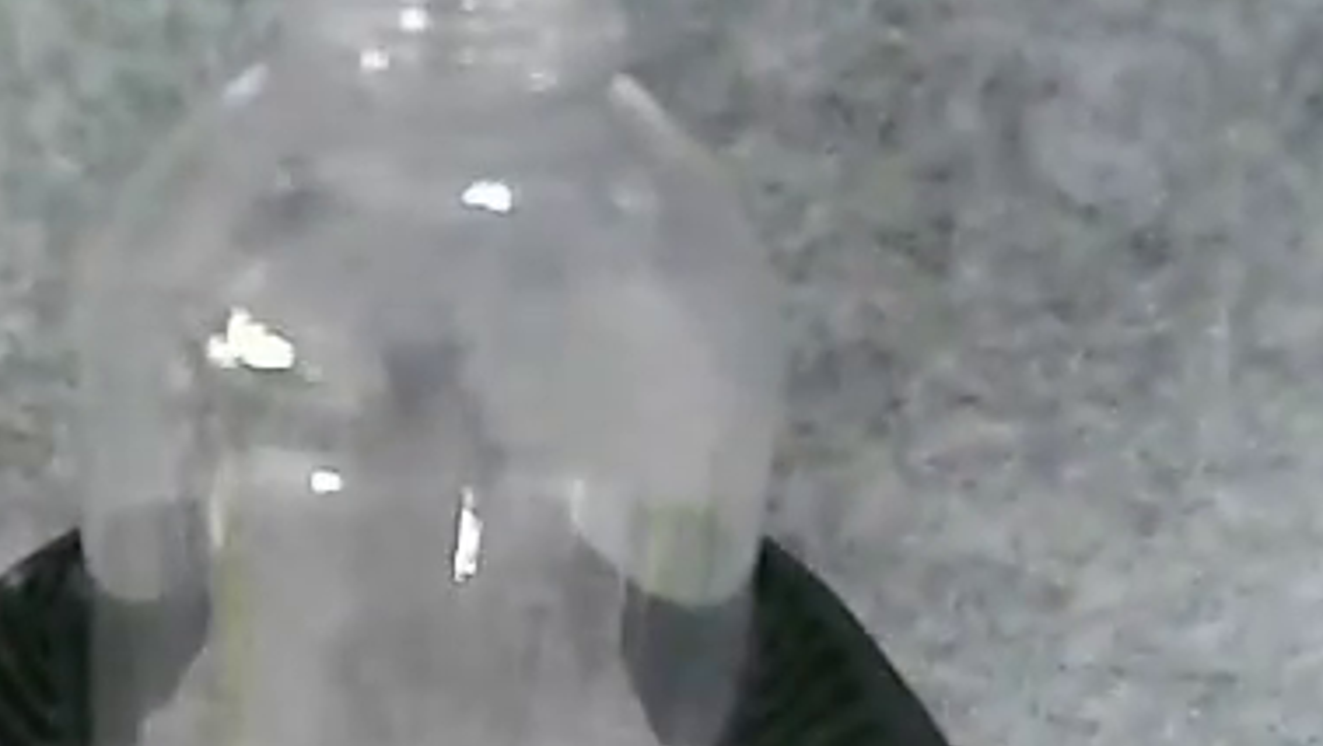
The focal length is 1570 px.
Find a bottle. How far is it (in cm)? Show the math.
Position in the image: (432, 316)
Edge pixels: (82, 464), (768, 464)
Size in pixels = 768 - 82 = 686 px
Real size ≈ 5.2 cm
Distance = focal length × real size / size in pixels = 1570 × 5.2 / 686 = 11.9 cm
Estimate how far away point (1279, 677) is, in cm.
13.7
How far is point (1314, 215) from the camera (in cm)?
12.1
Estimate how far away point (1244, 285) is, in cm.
12.3
